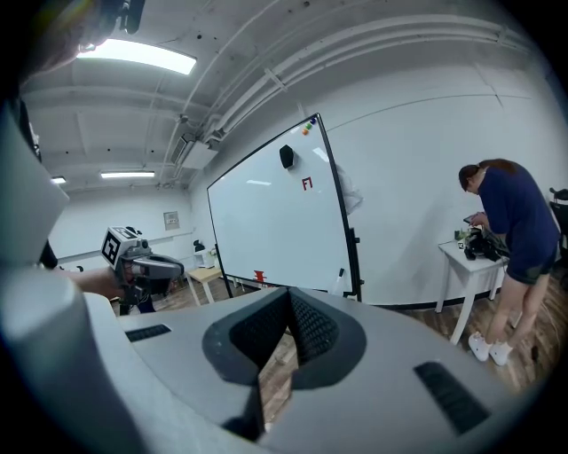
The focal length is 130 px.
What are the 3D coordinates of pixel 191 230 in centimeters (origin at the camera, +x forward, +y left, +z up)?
(396.7, 321.2, -20.2)

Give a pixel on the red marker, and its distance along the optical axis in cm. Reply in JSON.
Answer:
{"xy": [259, 276], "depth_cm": 92.9}

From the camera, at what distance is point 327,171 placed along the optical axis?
1.884 ft

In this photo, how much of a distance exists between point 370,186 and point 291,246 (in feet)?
3.517

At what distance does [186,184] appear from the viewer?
12.962ft

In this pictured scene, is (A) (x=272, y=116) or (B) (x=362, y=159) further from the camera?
(A) (x=272, y=116)

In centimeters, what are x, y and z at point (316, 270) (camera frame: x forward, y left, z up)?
(67.0, -15.6, -24.0)

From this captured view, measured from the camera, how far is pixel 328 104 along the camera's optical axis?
1.264 m

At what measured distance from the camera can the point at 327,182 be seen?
0.583m

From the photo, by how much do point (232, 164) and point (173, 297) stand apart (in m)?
3.366

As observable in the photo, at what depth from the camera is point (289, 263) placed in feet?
2.499

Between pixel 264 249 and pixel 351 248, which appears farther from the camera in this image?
pixel 264 249

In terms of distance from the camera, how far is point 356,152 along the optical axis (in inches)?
48.32

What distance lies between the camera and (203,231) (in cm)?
345.0

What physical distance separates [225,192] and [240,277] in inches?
29.02

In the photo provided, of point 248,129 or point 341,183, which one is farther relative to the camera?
point 248,129

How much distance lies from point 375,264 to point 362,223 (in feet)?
1.560

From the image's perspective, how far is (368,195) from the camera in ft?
4.018
